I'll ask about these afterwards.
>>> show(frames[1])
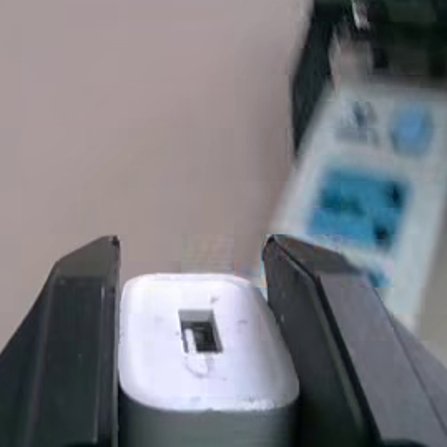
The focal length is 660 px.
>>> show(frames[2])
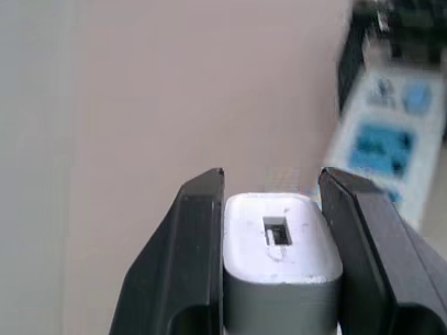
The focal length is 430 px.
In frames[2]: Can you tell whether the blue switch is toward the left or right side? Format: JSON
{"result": "right"}
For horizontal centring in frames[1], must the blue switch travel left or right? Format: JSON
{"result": "left"}
